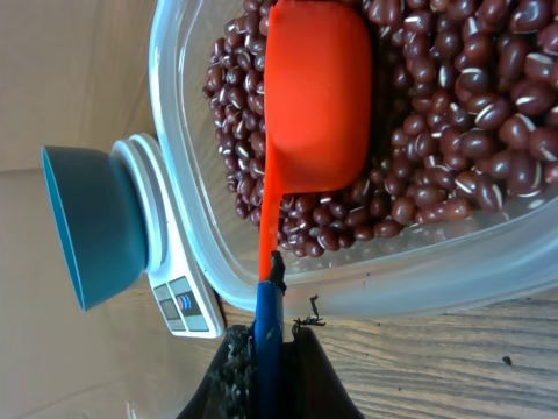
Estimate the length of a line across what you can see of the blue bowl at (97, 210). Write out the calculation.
True span ~ 13.8 cm
Opposite edges: (82, 149), (118, 294)
Span in the image = sqrt((118 - 82)**2 + (294 - 149)**2) = 149 px
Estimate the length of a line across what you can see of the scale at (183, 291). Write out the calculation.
True span ~ 20.2 cm
Opposite edges: (126, 140), (199, 336)
Span in the image = sqrt((199 - 126)**2 + (336 - 140)**2) = 209 px
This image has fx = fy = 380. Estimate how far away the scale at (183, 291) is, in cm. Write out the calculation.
Distance from the camera = focal length * true span / span in the image = 380 * 20.2 / 209 = 36.7 cm
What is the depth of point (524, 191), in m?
0.074
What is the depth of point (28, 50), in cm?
55.8
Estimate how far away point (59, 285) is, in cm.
102.3
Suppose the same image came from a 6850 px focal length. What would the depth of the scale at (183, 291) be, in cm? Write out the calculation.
Distance from the camera = focal length * true span / span in the image = 6850 * 20.2 / 209 = 662.1 cm
